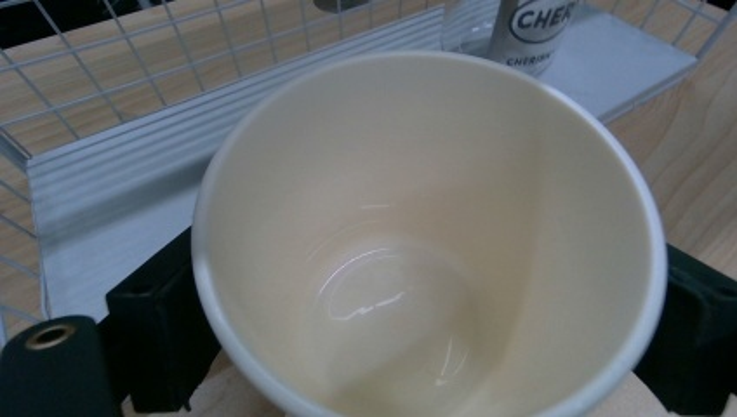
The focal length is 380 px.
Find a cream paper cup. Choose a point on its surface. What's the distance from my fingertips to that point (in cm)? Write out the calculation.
Where the fingertips would meet: at (400, 233), depth ≈ 11.4 cm
Cream paper cup: at (418, 252), depth ≈ 13.5 cm
Forward = object depth - fingertip depth = 13.5 - 11.4 = 2.1 cm
Right of the fingertips ≈ 0.8 cm
Down from the fingertips ≈ 0.8 cm
Straight-line distance = sqrt(forward^2 + right^2 + down^2) = sqrt(2.1^2 + 0.8^2 + 0.8^2) = 2.4 cm
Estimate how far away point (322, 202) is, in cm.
10.9
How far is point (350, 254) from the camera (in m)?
0.132
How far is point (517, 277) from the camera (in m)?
0.101
